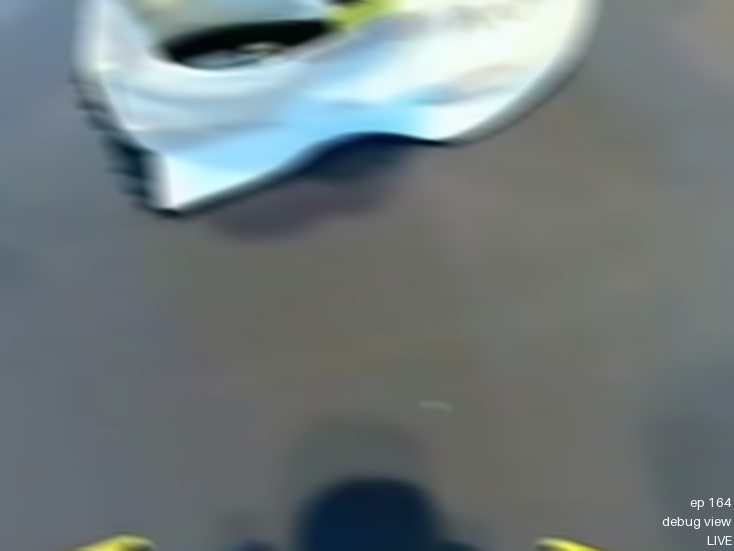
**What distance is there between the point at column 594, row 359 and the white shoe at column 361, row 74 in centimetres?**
17.9 cm

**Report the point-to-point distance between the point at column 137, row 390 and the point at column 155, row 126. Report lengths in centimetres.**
12.8 cm

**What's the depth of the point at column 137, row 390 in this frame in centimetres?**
25.2 cm

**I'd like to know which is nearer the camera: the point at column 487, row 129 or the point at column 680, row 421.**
the point at column 680, row 421

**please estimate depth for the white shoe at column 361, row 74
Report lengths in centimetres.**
24.2 cm

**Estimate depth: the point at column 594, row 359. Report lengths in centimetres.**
26.1 cm

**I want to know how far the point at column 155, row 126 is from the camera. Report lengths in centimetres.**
23.0 cm

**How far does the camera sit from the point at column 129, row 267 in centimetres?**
27.5 cm

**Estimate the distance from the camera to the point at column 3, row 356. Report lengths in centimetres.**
25.7 cm

